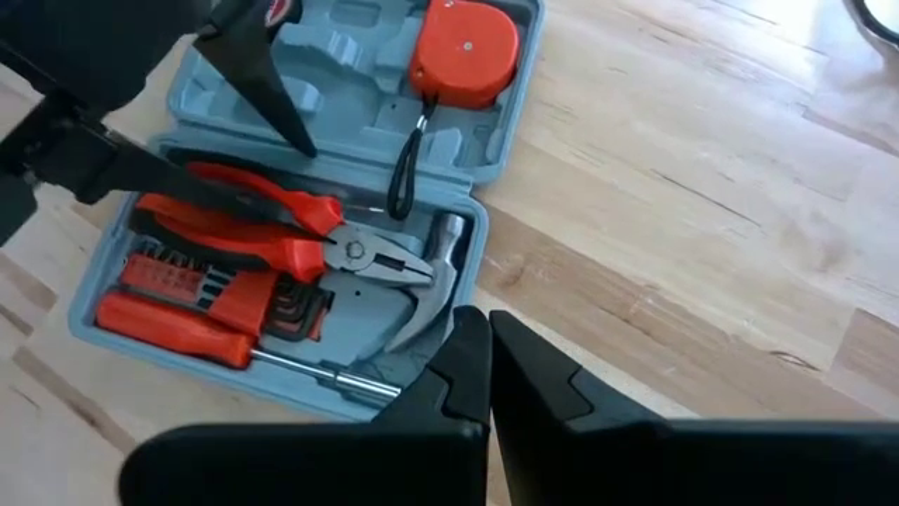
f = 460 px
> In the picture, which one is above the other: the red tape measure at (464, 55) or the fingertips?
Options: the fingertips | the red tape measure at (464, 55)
the red tape measure at (464, 55)
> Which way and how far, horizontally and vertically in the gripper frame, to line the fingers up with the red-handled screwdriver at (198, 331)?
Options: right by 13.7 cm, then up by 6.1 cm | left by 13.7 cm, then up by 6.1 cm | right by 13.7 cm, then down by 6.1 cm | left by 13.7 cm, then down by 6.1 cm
left by 13.7 cm, then down by 6.1 cm
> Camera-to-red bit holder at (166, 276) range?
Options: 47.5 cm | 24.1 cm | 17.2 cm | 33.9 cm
24.1 cm
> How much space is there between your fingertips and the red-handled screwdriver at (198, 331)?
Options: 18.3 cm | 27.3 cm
18.3 cm
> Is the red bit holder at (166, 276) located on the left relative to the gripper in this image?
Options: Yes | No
Yes
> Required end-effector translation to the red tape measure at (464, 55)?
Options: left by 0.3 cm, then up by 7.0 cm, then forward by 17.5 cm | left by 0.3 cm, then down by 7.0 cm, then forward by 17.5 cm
left by 0.3 cm, then up by 7.0 cm, then forward by 17.5 cm
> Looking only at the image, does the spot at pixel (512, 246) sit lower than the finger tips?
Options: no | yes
no
